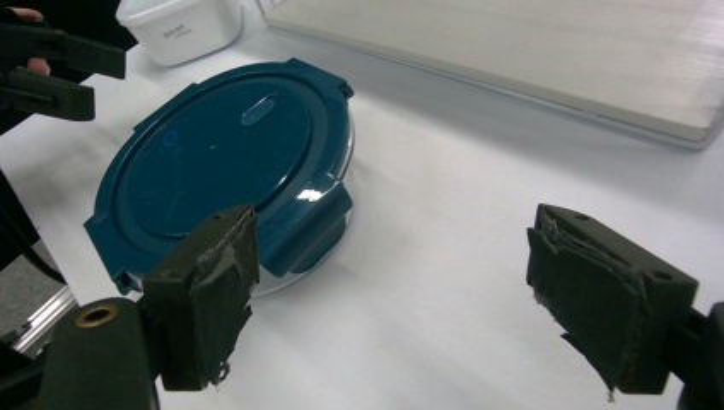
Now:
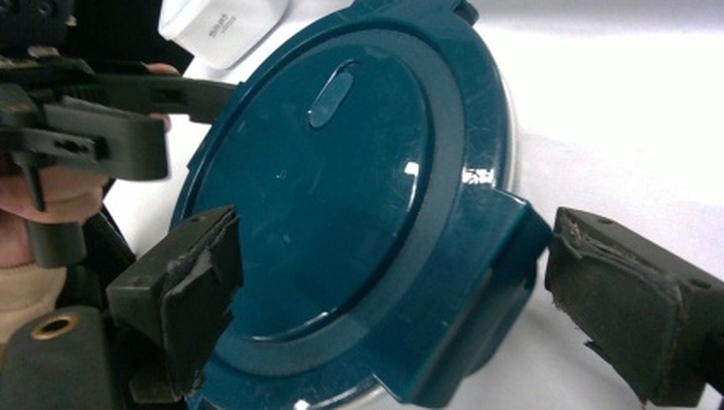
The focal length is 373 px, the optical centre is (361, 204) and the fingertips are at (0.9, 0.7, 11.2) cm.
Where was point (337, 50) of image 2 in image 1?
[270, 85]
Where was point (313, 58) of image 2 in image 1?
[253, 84]
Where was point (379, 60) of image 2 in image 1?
[293, 99]
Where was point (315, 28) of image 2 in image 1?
[259, 66]
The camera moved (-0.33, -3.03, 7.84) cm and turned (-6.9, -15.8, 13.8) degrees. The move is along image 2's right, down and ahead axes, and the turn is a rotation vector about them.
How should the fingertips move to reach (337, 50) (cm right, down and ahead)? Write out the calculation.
Match in image 1: (270, 85)
Lens distortion: small
Without the rotation = (270, 85) rotated by (6.9, 15.8, -13.8) degrees = (341, 53)
Shift in x = 341 − 337 = 4 px, too small to triangulate
Depth by eye ≈ 13.0 cm
Right of the camera = (x − centre x) × depth / focal length = (337 − 361) × 13.0 / 373 = -0.8 cm
Down from the camera = (y − centre y) × depth / focal length = (50 − 204) × 13.0 / 373 = -5.4 cm
From the fingertips = (right, down, depth) − fingertips = (-0.8, -5.4, 13.0) − (0.9, 0.7, 11.2) = (-1.7, -6.1, 1.8) cm
Would the fingertips close on that exact spot? no
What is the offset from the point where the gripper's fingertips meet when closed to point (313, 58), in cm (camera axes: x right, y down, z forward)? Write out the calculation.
Match in image 1: (253, 84)
Lens distortion: small
Without the rotation = (253, 84) rotated by (6.9, 15.8, -13.8) degrees = (325, 57)
Shift in x = 325 − 313 = 12 px
Pixels from centre = 325 − 361 = -36 px
Depth = (focal length × move right − pixels from centre × move ahead) / shift = (373 × (-0.33) − (-36) × 7.84) / 12 = (-123.09 − (-282.24)) / 12 = 159.15 / 12 = 13.3 cm
Right of the camera = (x − centre x) × depth / focal length = (313 − 361) × 13.3 / 373 = -1.7 cm
Down from the camera = (y − centre y) × depth / focal length = (58 − 204) × 13.3 / 373 = -5.2 cm
From the fingertips = (right, down, depth) − fingertips = (-1.7, -5.2, 13.3) − (0.9, 0.7, 11.2) = (-2.6, -5.9, 2.1) cm
Would the fingertips close on that exact spot? no
